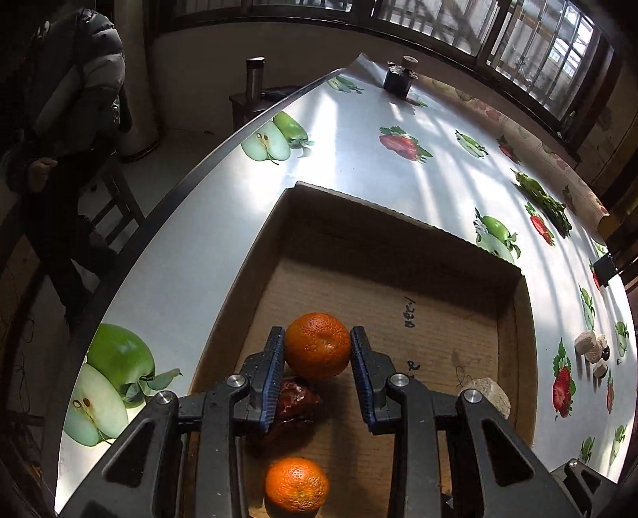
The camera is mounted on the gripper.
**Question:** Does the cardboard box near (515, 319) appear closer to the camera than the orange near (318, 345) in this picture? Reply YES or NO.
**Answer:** NO

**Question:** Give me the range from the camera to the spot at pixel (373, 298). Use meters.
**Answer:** 0.159 meters

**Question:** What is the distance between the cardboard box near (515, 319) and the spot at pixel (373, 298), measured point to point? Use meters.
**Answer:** 0.127 meters

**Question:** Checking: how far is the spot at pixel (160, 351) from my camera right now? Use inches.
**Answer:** 4.5 inches

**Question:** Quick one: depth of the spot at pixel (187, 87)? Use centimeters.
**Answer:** 111.7 centimeters

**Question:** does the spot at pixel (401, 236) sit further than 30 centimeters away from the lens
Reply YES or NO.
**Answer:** NO

